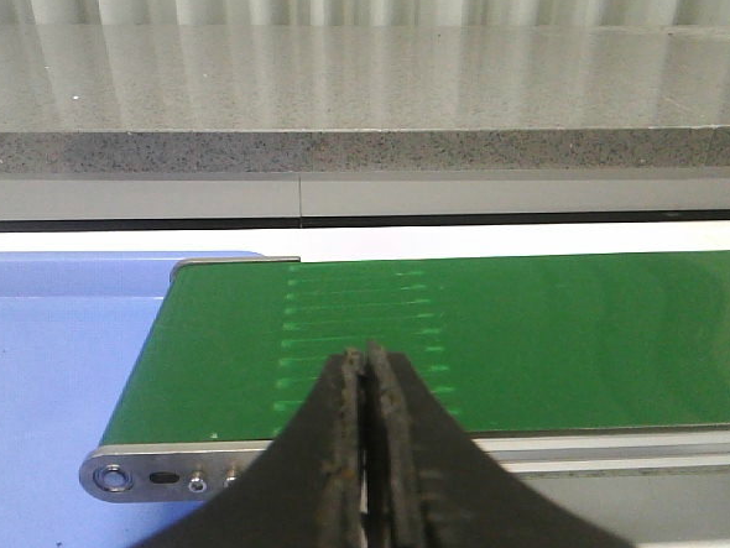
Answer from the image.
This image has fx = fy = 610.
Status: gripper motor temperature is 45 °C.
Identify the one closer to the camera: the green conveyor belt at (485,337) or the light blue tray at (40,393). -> green conveyor belt
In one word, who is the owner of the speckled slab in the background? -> Unknown.
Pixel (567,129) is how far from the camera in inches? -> 20.9
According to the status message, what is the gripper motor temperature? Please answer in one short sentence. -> The gripper motor temperature is 45 °C.
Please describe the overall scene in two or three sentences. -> A flat green surface with a metal edge occupies the middle of the view, with a blue area to its left. Behind it are a white strip and a speckled, stone-like slab. Dark, blurred gripper fingers extend into the view from the bottom.
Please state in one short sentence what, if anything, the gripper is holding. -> The gripper does not appear to be holding anything.
